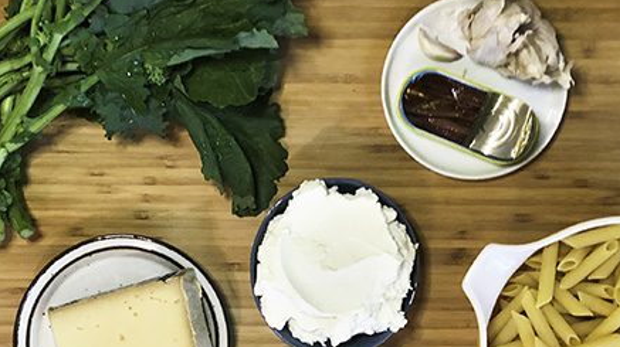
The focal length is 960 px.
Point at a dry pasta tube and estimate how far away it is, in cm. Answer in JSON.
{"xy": [599, 235], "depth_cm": 66.4}
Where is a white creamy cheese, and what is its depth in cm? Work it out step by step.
Location: (334, 265)
Opposite edges: (281, 329), (382, 204)
Apparent size = √((382 - 281)² + (329 - 204)²) = 161 px
Real size ≈ 11.1 cm
Distance = focal length × real size / apparent size = 960 × 11.1 / 161 = 66.2 cm
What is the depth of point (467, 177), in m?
0.71
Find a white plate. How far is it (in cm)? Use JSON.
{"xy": [94, 281], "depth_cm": 72.5}
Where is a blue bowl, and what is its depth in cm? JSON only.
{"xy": [359, 339], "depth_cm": 69.3}
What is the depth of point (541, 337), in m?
0.67
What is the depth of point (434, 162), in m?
0.72
